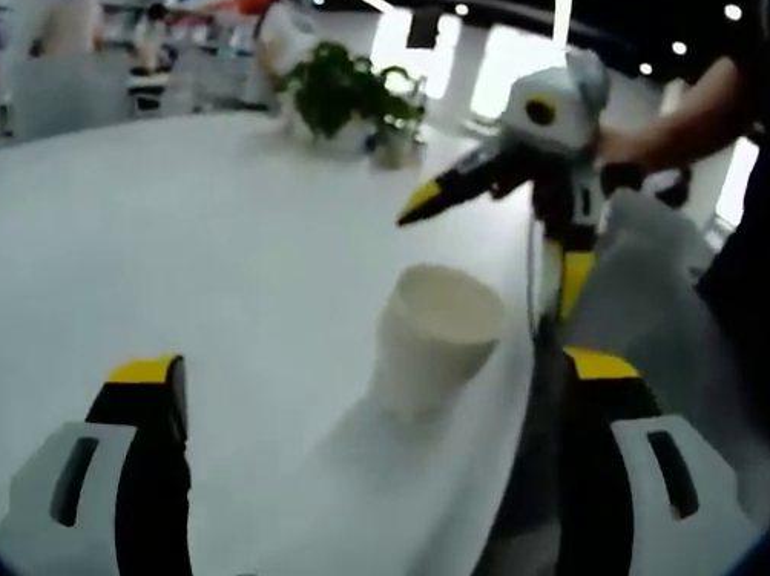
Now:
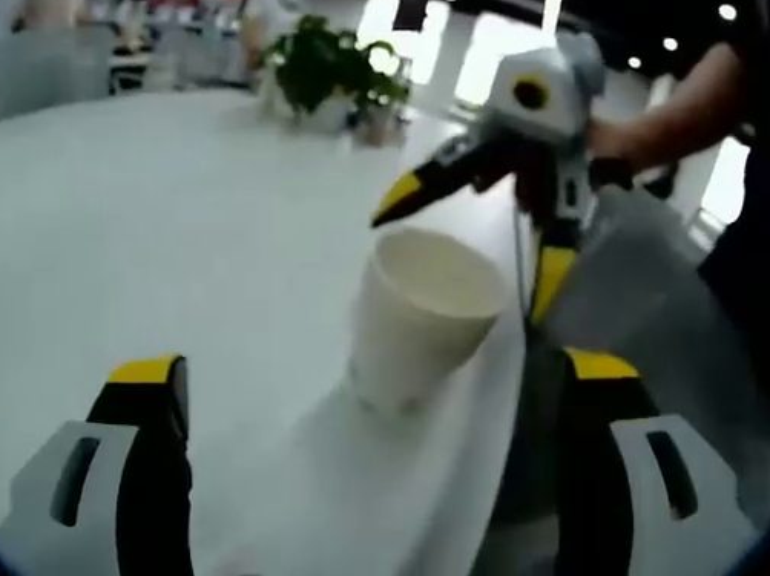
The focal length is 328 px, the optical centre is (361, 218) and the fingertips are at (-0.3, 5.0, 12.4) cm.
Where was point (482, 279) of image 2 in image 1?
[486, 304]
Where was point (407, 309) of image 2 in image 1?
[423, 332]
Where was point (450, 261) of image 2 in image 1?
[460, 289]
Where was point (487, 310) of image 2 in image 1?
[488, 330]
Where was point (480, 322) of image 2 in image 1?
[482, 346]
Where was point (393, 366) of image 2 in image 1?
[411, 380]
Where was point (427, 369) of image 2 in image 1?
[438, 385]
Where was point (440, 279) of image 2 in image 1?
[451, 304]
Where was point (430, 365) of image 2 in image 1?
[440, 381]
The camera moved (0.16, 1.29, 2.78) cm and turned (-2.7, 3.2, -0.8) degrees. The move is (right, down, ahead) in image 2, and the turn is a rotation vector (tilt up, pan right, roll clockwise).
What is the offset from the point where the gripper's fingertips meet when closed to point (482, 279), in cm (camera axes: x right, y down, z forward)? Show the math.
Match in image 1: (486, 304)
Lens distortion: too large to triangulate
Depth ≈ 16.5 cm
Right of the camera ≈ 6.5 cm
Down from the camera ≈ 3.3 cm
Offset = (right, down, depth) - fingertips = (6.5, 3.3, 16.5) - (-0.3, 5.0, 12.4) = (6.8, -1.7, 4.1) cm
Between the fingers? no
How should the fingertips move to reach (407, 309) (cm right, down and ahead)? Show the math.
Match in image 1: (423, 332)
Lens distortion: small
Corrected for the turn = (423, 332) rotated by (2.7, -3.2, 0.8) degrees = (402, 315)
Parallax in y = 315 - 309 = 6 px, too small to triangulate
Depth ≈ 13.3 cm
Right of the camera = (x - centre x) * depth / focal length = (407 - 361) * 13.3 / 328 = 1.9 cm
Down from the camera = (y - centre y) * depth / focal length = (309 - 218) * 13.3 / 328 = 3.7 cm
Offset = (right, down, depth) - fingertips = (1.9, 3.7, 13.3) - (-0.3, 5.0, 12.4) = (2.2, -1.3, 0.9) cm
Between the fingers? maybe
